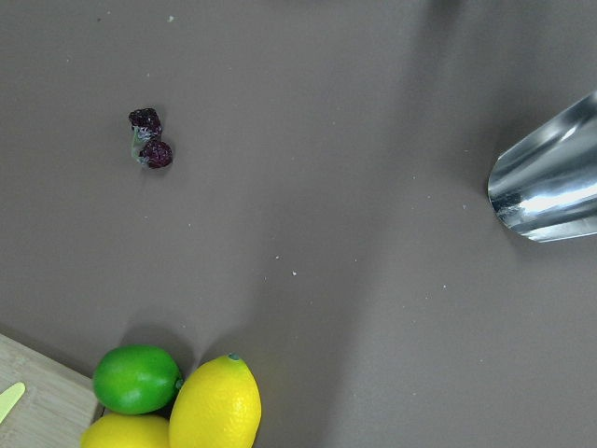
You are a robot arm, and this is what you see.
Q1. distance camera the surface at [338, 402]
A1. It's roughly 0.345 metres from the lens.

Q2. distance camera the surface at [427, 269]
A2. Roughly 0.333 metres.

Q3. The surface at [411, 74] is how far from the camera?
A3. I'd estimate 0.337 metres.

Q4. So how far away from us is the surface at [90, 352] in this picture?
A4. The camera is 0.387 metres from the surface at [90, 352].

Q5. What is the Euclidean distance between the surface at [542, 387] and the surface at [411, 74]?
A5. roughly 0.256 metres

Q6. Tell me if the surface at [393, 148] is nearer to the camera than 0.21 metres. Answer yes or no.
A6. no

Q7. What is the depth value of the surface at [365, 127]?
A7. I'd estimate 0.343 metres.

